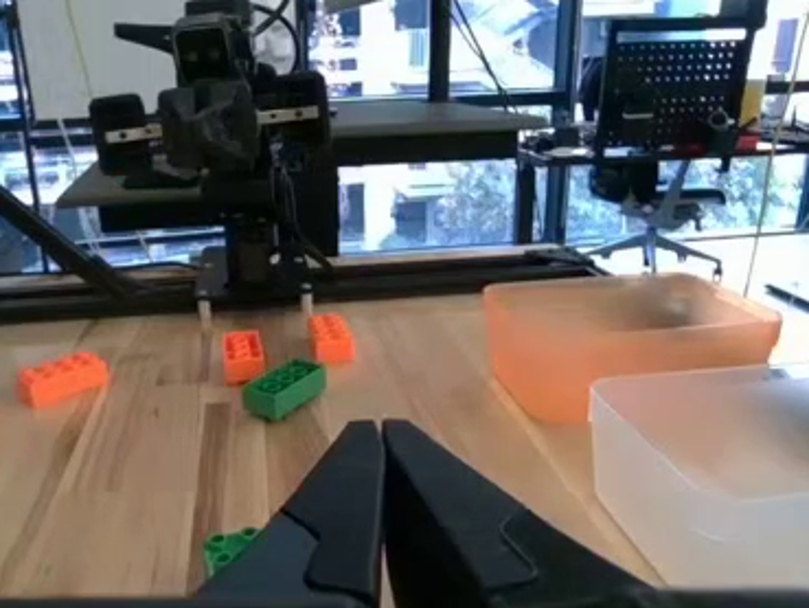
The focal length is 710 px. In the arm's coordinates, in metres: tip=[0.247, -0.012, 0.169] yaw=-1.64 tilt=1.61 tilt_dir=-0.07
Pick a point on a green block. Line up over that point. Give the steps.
Green block: pixel (290, 387)
Where the gripper would land: below the picture
Offset right in the picture ≈ -0.035 m
Offset up in the picture ≈ 0.381 m
Picture right, in the arm's axes = (cos(yaw), sin(yaw)) = (cos(-1.64), sin(-1.64)) = (-0.069, -0.998)
Picture up, in the arm's axes = (-sin(yaw), cos(yaw)) = (0.998, -0.069)
Move = offset right × picture right + offset up × picture up = -0.035 × (-0.069, -0.998) + 0.381 × (0.998, -0.069) = (0.383, 0.009) m
Goal = tip + move = (0.247, -0.012) + (0.383, 0.009) = (0.630, -0.003) m
Distance to move = √(0.383² + 0.009²) = 0.383 m
Lined up already (within 0.02 m)? 0.383 ≥ 0.02, so no
